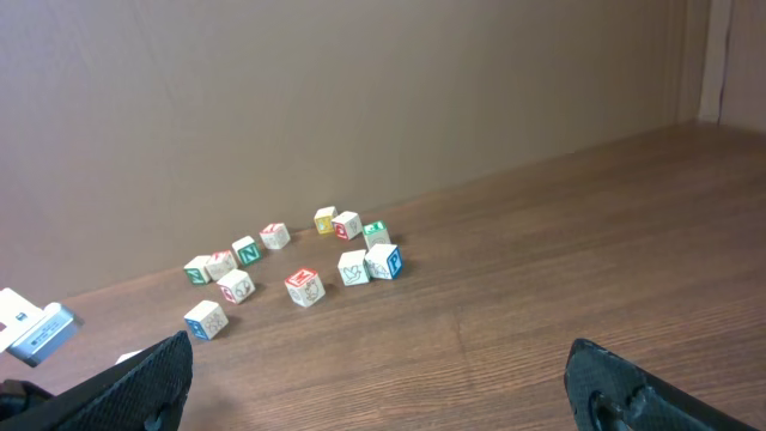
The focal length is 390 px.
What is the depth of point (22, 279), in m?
0.644
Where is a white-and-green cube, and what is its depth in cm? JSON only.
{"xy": [376, 231], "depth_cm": 50.1}
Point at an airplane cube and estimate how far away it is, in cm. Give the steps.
Position in the image: (206, 319)
Edge pixels: (192, 333), (220, 306)
Size in the image = √((220 - 192)² + (333 - 306)²) = 39 px
Real size ≈ 4.3 cm
Distance from the camera = focal length × real size / size in the image = 390 × 4.3 / 39 = 43.0 cm
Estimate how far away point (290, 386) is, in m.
0.345
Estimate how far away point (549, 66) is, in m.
0.570
